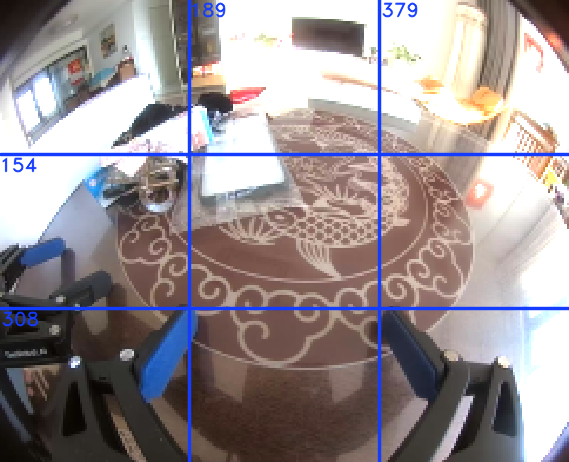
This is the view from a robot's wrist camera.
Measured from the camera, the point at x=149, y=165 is 14.4 centimeters away.
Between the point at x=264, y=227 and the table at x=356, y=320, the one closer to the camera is the table at x=356, y=320.
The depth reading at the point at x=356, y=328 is 10.8 centimeters.
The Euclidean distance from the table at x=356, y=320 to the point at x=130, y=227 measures 18.5 centimeters.
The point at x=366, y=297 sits 11.8 centimeters from the camera.
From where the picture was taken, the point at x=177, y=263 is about 13.1 centimeters away.
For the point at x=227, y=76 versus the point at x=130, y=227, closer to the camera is the point at x=130, y=227.
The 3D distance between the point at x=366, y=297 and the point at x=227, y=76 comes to 305.5 centimeters.
